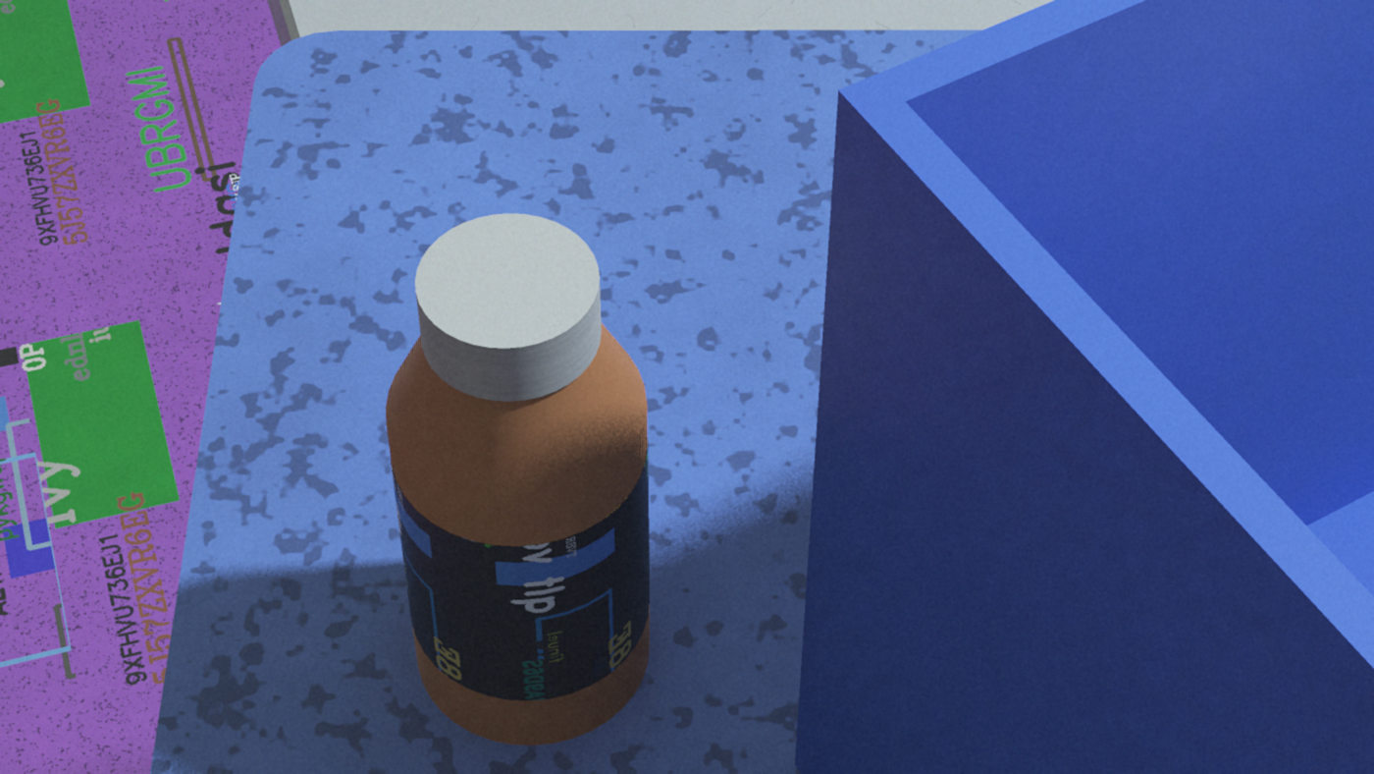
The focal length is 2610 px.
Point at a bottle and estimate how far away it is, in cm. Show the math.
Pixel: (521, 486)
Edge pixels: (393, 484), (648, 474)
Size in pixels = sqrt((648 - 393)^2 + (484 - 474)^2) = 255 px
Physical size: about 4.4 cm
Depth = focal length * physical size / size in pixels = 2610 * 4.4 / 255 = 45.0 cm
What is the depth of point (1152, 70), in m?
0.382
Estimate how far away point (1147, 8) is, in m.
0.371
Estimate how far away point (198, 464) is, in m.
0.532
